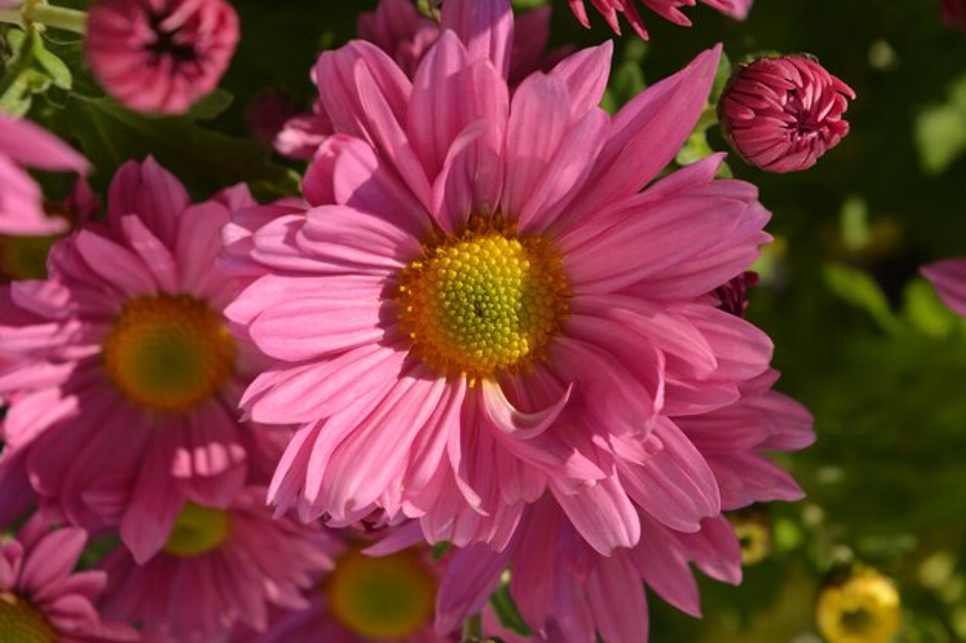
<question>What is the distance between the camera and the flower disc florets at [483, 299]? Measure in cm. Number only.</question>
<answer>21.0</answer>
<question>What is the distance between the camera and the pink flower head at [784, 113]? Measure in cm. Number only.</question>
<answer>19.0</answer>
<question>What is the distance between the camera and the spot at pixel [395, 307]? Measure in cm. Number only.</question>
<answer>21.3</answer>
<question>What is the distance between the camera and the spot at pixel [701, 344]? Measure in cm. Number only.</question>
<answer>19.2</answer>
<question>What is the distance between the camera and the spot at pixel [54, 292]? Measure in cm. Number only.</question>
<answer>21.4</answer>
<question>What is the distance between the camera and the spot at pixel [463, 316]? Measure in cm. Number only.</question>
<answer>21.1</answer>
